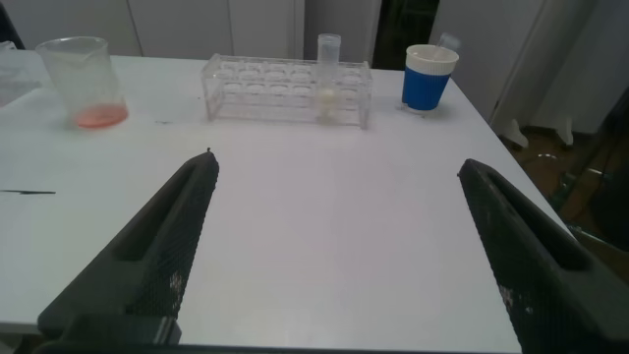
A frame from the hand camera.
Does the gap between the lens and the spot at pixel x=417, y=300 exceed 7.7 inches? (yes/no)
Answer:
yes
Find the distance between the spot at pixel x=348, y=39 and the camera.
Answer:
The camera is 119.8 centimeters from the spot at pixel x=348, y=39.
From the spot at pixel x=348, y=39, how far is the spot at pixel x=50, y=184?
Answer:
108.7 centimeters or so.
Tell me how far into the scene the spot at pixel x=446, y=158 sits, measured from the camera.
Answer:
Looks like 42.2 centimeters.
